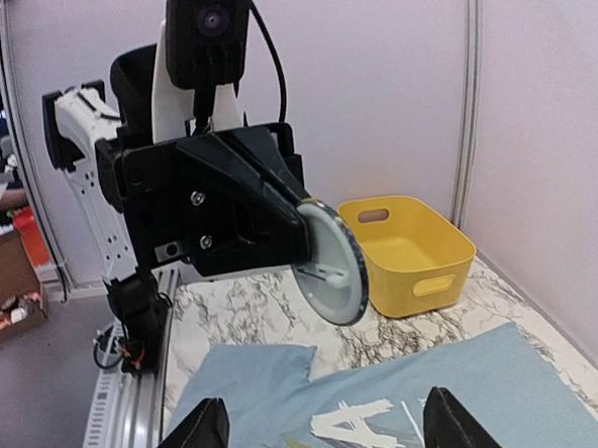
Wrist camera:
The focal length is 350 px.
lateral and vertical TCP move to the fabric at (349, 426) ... Right: 5 cm, down: 32 cm
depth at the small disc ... 11 cm
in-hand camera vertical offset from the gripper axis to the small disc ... Up: 3 cm
